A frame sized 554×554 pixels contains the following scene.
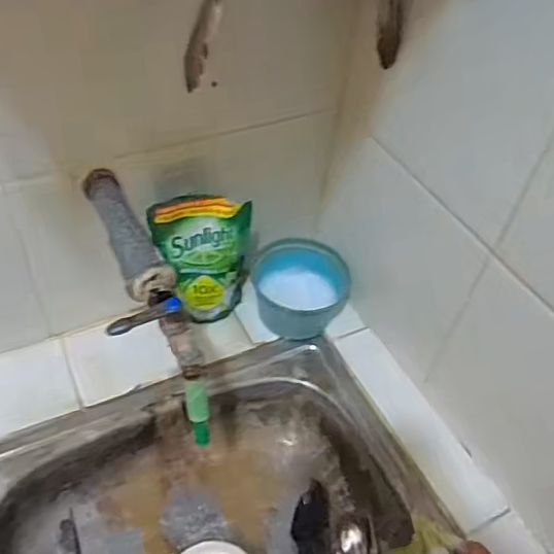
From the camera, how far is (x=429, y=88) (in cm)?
50.3

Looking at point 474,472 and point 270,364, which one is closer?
point 474,472

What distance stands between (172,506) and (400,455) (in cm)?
25.7

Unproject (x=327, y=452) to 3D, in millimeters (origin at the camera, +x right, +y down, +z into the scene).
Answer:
(60, 205, 681)

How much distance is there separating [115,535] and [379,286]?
0.407 m

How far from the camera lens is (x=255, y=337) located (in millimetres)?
692

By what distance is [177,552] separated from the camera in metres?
0.623

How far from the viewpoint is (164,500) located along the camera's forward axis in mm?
650

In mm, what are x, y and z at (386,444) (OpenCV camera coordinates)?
(115, 175, 609)

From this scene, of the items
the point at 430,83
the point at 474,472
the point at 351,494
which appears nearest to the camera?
the point at 430,83

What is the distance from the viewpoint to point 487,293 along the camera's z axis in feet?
2.029

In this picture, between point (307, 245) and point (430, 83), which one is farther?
point (307, 245)

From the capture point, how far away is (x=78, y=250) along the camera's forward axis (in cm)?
56.1

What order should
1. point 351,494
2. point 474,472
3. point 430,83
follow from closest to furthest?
point 430,83, point 474,472, point 351,494

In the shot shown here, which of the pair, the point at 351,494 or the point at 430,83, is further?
the point at 351,494

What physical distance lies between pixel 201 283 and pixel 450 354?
29.0 centimetres

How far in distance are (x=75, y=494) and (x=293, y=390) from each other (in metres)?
0.263

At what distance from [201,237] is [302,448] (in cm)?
28.4

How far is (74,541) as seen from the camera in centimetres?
60.8

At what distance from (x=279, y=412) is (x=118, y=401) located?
193mm

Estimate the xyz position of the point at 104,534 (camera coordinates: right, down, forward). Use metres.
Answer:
(-0.184, 0.275, 0.620)

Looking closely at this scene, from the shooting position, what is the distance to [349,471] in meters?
0.669

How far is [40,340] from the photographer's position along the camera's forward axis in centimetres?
65.0
